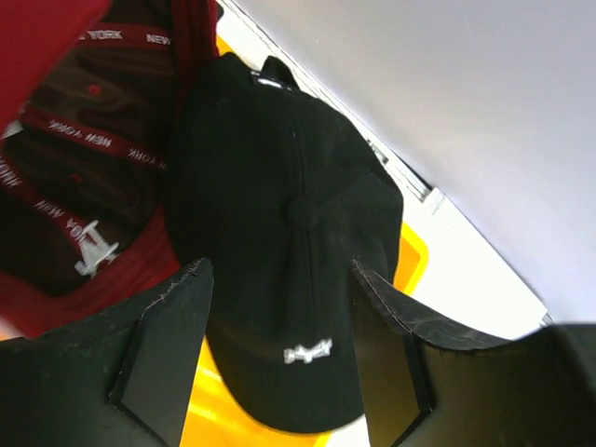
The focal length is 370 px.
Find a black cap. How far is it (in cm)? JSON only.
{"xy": [278, 187], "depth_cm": 17.7}
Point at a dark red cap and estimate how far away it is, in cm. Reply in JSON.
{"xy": [84, 187], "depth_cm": 24.2}
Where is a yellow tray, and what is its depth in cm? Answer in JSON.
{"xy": [410, 250], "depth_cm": 33.0}
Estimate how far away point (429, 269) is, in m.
0.429
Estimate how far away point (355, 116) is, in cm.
38.3
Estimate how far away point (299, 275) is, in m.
0.183
